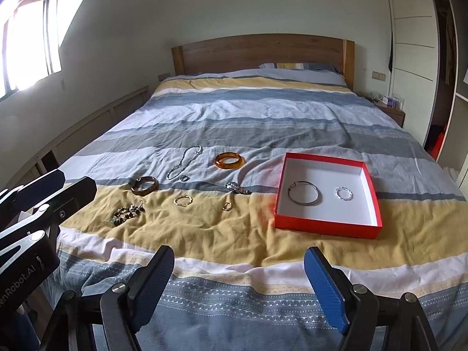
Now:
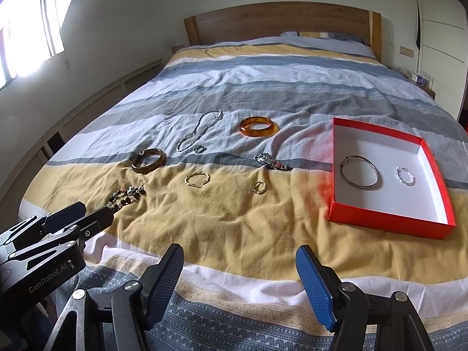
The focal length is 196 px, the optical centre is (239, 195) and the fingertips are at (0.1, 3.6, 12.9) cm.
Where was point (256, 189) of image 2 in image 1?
[224, 207]
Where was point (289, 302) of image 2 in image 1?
[244, 275]
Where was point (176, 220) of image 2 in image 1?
[169, 228]
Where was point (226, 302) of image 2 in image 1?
[202, 274]
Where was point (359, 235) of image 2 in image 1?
[297, 236]
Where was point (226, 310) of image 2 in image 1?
[202, 277]
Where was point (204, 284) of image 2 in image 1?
[189, 268]
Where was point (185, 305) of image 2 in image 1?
[178, 280]
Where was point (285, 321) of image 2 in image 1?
[240, 282]
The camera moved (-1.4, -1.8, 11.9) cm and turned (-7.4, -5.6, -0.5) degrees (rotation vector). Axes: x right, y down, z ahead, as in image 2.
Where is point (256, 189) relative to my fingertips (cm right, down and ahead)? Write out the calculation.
Same point in image 1: (224, 207)
Lens distortion: too large to triangulate
Depth by eye ≈ 27.9 cm
Right of the camera = (x − centre x) × depth ÷ focal length = (256 − 239) × 27.9 ÷ 196 = 2.4 cm
Down from the camera = (y − centre y) × depth ÷ focal length = (189 − 195) × 27.9 ÷ 196 = -0.9 cm
From the fingertips = (right, down, depth) − fingertips = (2.4, -0.9, 27.9) − (0.1, 3.6, 12.9) = (2.3, -4.5, 15.0) cm
If I closed now, would that point be between the fingertips? no
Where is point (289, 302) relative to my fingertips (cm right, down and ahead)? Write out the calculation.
Same point in image 1: (244, 275)
Lens distortion: too large to triangulate
Depth by eye ≈ 16.2 cm
Right of the camera ≈ 4.8 cm
Down from the camera ≈ 10.2 cm
From the fingertips = (right, down, depth) − fingertips = (4.8, 10.2, 16.2) − (0.1, 3.6, 12.9) = (4.7, 6.6, 3.3) cm
If I closed now, would that point be between the fingertips? no
